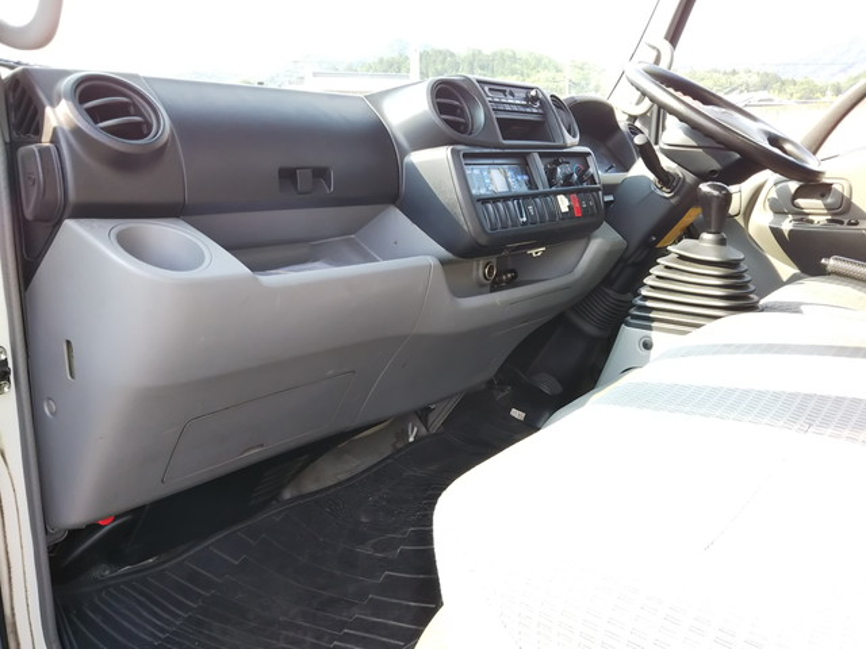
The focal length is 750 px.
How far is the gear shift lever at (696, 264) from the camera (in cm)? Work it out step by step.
Edges: (722, 183), (635, 328)
True size ≈ 25.1 cm
Apparent size = √((722 − 635)² + (328 − 183)²) = 169 px
Depth = focal length × true size / apparent size = 750 × 25.1 / 169 = 111.4 cm
